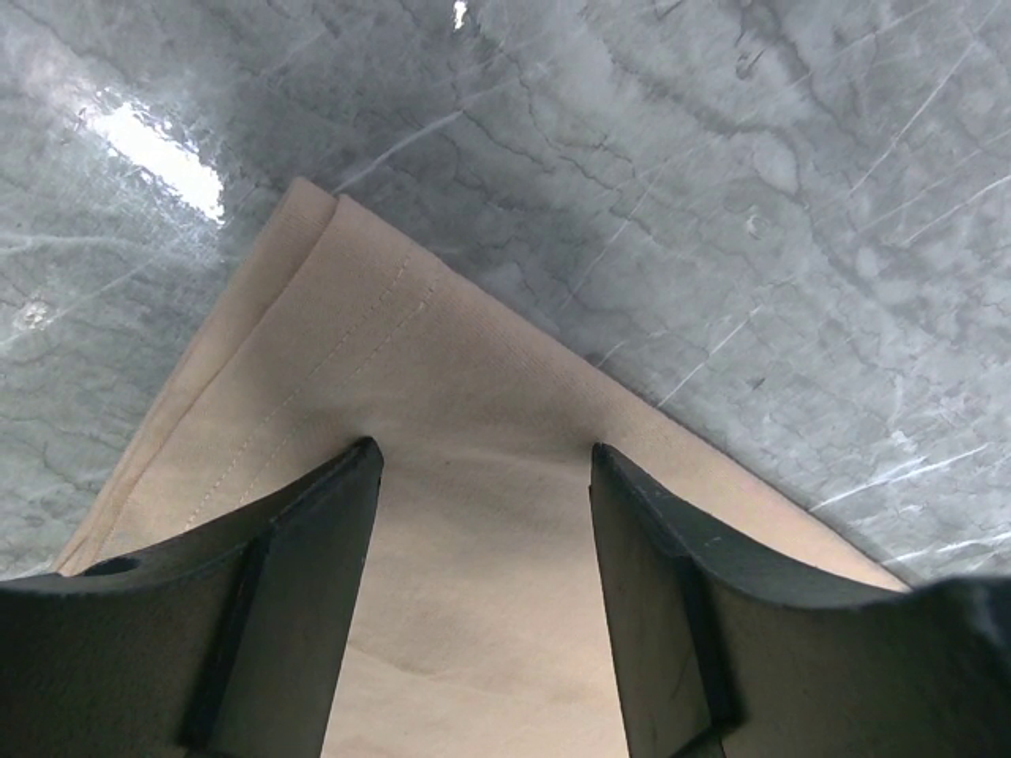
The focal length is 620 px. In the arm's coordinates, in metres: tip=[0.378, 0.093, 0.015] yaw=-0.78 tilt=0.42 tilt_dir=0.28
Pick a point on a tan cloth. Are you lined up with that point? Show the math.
Tan cloth: pixel (342, 335)
Where the gripper would land: (474, 441)
Error right in the picture ≈ -0.028 m
Error up in the picture ≈ 0.031 m
Picture right, in the arm's axes = (cos(yaw), sin(yaw)) = (cos(-0.78), sin(-0.78)) = (0.711, -0.703)
Picture up, in the arm's axes = (-sin(yaw), cos(yaw)) = (0.703, 0.711)
Move = error right × picture right + error up × picture up = -0.028 × (0.711, -0.703) + 0.031 × (0.703, 0.711) = (0.002, 0.042) m
New position = tip + move = (0.378, 0.093) + (0.002, 0.042) = (0.380, 0.135) m
Distance to move = √(0.002² + 0.042²) = 0.042 m
Lined up (within 0.02 m)? 0.042 ≥ 0.02, so no
